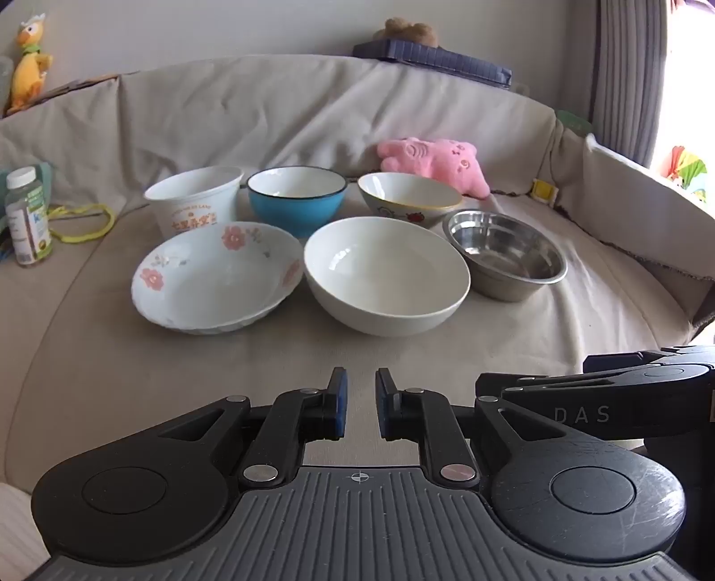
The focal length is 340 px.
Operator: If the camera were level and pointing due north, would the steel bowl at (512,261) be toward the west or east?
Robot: east
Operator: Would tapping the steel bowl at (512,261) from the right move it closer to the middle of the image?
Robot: yes
